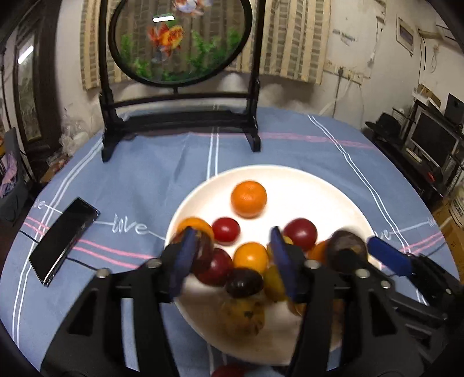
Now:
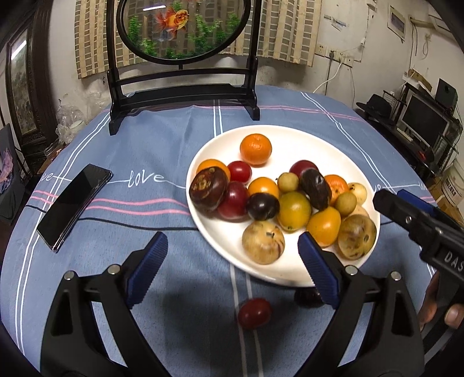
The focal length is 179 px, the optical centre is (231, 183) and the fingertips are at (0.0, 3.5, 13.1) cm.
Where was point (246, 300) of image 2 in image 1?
[221, 366]
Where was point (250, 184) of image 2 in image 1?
[236, 250]
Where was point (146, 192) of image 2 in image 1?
[128, 241]
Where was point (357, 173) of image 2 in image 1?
[362, 223]
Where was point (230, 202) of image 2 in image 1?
[211, 272]
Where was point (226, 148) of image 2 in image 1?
[217, 194]
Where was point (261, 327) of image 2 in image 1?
out of view
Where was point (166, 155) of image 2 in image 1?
[153, 194]
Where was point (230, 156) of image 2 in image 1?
[220, 205]
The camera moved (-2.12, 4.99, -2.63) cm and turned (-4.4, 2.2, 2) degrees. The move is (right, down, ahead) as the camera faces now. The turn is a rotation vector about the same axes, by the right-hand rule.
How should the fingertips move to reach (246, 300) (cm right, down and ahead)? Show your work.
Same point in image 1: (221, 366)
Lens distortion: too large to triangulate
Depth by eye ≈ 13.6 cm
Right of the camera ≈ 1.3 cm
Down from the camera ≈ 10.5 cm
Offset = (right, down, depth) - fingertips = (1.3, 10.5, 13.6) - (0.0, 3.5, 13.1) = (1.3, 7.0, 0.5) cm
Is that point where the fingertips would close? no
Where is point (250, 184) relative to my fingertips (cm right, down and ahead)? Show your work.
Same point in image 1: (236, 250)
Lens distortion: small
With the camera's turn undone = (236, 250) rotated by (4.4, -2.2, -2) degrees = (231, 235)
Shift in y = 235 - 184 = 51 px
Pixels from centre = 235 - 183 = 52 px
Depth = (focal length · move down - pixels from centre · move ahead) / shift = (179 · 4.99 - 52 · (-2.63)) / 51 = (893.21 - (-136.76)) / 51 = 1029.97 / 51 = 20.2 cm
Right of the camera = (x - centre x) · depth / focal length = (250 - 231) · 20.2 / 179 = 2.1 cm
Down from the camera = (y - centre y) · depth / focal length = (184 - 183) · 20.2 / 179 = 0.1 cm
Offset = (right, down, depth) - fingertips = (2.1, 0.1, 20.2) - (0.0, 3.5, 13.1) = (2.1, -3.4, 7.1) cm
Is that point where the fingertips would close? no
